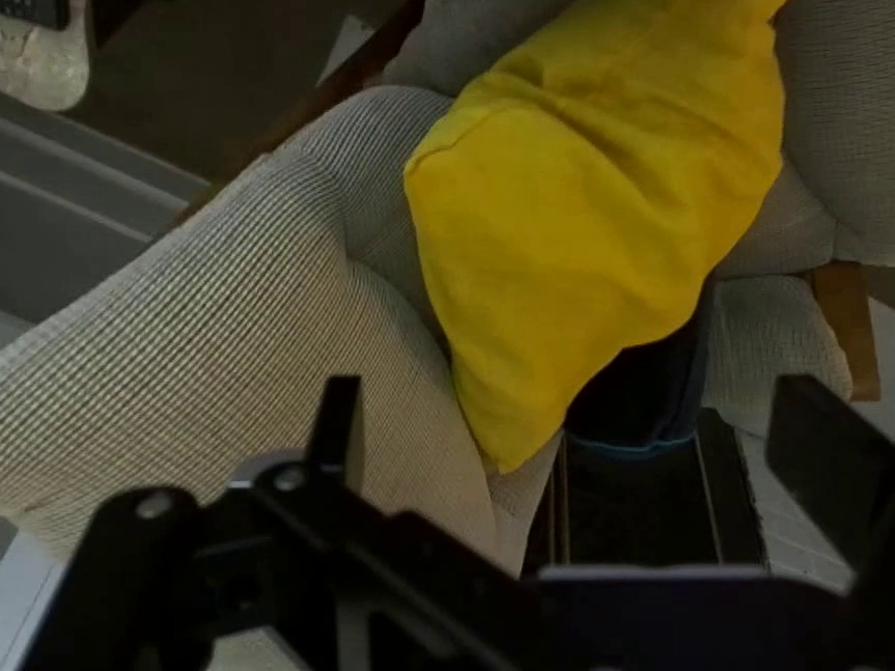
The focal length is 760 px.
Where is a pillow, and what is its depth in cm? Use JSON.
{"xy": [600, 173], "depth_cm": 48.6}
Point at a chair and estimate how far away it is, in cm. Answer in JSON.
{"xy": [257, 329], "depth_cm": 49.0}
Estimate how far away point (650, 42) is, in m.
0.50
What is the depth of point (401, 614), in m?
0.09
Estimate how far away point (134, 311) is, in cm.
46.5
